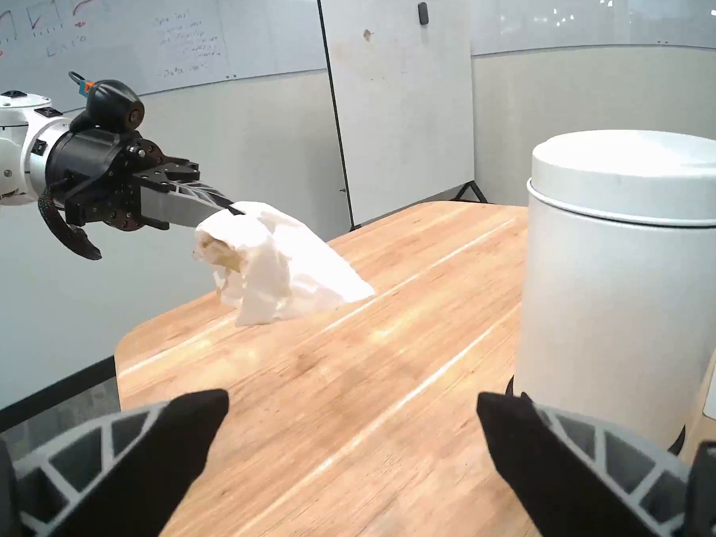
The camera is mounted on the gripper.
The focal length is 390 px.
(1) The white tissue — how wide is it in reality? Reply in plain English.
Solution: A grasp on the white tissue requires a jaw opening of about 3.7 inches.
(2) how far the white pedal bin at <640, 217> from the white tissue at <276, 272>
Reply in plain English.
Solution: The white tissue at <276, 272> lies at a distance from the white pedal bin at <640, 217> of about 9.6 inches.
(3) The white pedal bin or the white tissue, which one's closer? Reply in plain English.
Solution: Of the white tissue and the white pedal bin, the one in front from the camera's view is the white pedal bin.
